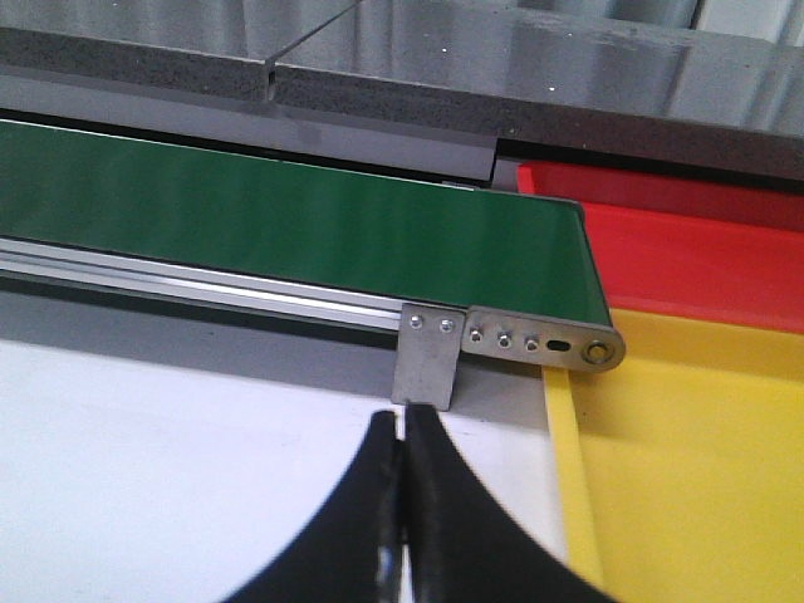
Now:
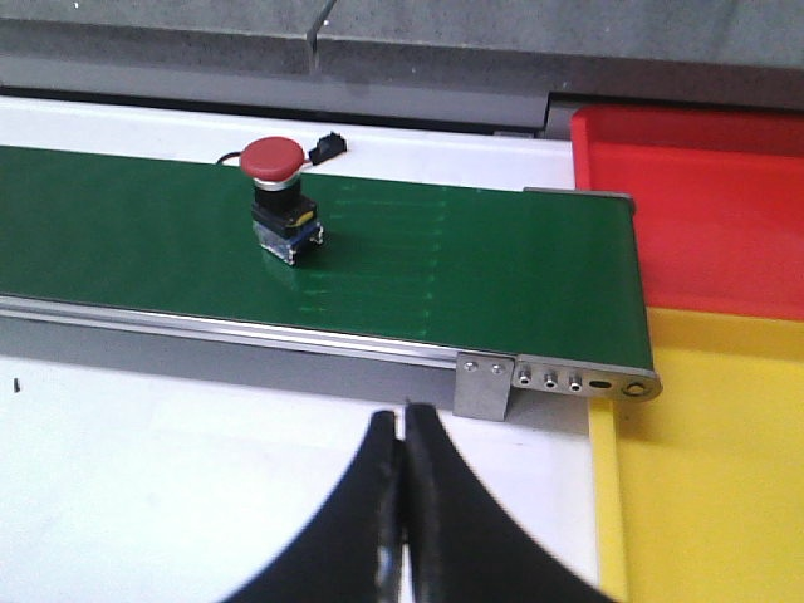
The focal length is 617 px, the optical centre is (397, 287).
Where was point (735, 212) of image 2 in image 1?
[676, 255]
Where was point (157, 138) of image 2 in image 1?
hidden
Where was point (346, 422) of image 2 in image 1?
[264, 403]
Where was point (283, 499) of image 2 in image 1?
[175, 474]
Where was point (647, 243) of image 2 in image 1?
hidden
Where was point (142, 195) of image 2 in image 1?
[64, 155]
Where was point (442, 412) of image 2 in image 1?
[378, 399]
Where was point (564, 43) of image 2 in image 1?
[512, 93]
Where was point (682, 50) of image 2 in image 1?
[621, 108]
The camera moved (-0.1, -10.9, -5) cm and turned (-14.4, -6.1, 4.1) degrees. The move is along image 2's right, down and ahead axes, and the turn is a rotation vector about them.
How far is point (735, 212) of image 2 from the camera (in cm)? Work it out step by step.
Match in image 1: (676, 255)
Lens distortion: small
With the camera's turn undone = (676, 255) rotated by (14.4, 6.1, -4.1) degrees = (768, 62)
Parallax in y = 62 - 212 = -150 px
Pixels from centre = 62 - 287 = -225 px
Depth = (focal length * move down - pixels from centre * move ahead) / parallax = (617 * (-10.9) - (-225) * (-5)) / (-150) = (-6725.3 - 1125) / (-150) = -7850.3 / (-150) = 52.3 cm
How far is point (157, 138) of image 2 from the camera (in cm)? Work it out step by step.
Match in image 1: hidden, so can't triangulate
Estimated depth ~ 62.6 cm
